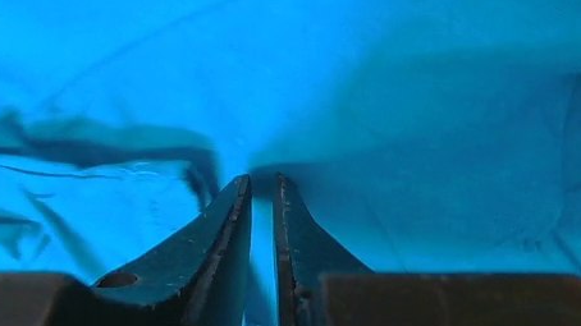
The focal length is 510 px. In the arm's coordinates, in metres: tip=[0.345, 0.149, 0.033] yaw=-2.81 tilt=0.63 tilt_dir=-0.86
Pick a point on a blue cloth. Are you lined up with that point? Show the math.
Blue cloth: at (415, 18)
Going straight down, the gripper lands at: (270, 178)
Gap right in the image ≈ 0.040 m
Gap up in the image ≈ 0.050 m
Image right, in the arm's axes = (cos(yaw), sin(yaw)) = (cos(-2.81), sin(-2.81)) = (-0.946, -0.326)
Image up, in the arm's axes = (-sin(yaw), cos(yaw)) = (0.326, -0.946)
Move = gap right × image right + gap up × image up = 0.040 × (-0.946, -0.326) + 0.050 × (0.326, -0.946) = (-0.022, -0.060) m
Target = tip + move = (0.345, 0.149) + (-0.022, -0.060) = (0.323, 0.089) m
Length of the move = √((-0.022)² + (-0.060)²) = 0.064 m
Lined up (within 0.02 m)? 0.064 ≥ 0.02, so no
